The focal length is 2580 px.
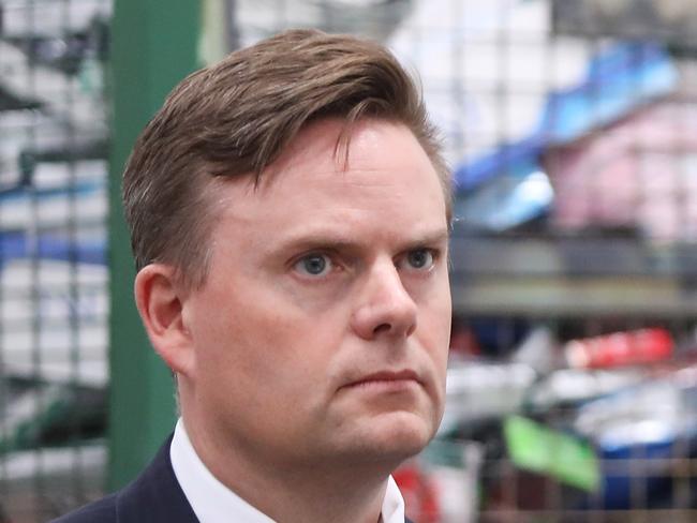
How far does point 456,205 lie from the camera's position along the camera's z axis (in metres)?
6.66

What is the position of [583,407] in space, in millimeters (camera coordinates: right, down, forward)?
(632, 393, 6935)

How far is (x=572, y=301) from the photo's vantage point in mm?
6883

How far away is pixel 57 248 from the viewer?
17.7ft

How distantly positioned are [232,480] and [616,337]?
172 inches

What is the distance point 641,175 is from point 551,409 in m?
0.68

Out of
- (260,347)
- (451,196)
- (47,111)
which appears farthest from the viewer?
(47,111)

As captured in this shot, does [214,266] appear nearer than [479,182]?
Yes

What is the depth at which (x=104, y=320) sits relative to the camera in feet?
17.3

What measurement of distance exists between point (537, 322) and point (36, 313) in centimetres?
191

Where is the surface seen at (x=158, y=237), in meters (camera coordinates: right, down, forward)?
(-0.21, -0.03, 2.78)

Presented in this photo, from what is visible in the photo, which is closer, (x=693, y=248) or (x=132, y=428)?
(x=132, y=428)

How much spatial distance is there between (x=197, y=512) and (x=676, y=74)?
449cm

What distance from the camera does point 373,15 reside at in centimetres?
649

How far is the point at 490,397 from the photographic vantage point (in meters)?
6.86

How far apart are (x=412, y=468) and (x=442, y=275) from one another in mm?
3970

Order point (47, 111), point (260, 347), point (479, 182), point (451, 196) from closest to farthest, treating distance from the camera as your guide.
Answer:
point (260, 347), point (451, 196), point (47, 111), point (479, 182)

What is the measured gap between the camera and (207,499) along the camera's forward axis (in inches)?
105

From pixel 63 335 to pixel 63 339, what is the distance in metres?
0.01

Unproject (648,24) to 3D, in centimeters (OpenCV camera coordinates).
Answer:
(80, -63, 688)

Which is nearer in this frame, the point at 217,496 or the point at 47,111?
the point at 217,496

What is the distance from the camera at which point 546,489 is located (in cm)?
692

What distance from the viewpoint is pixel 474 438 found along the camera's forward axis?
6.84 m
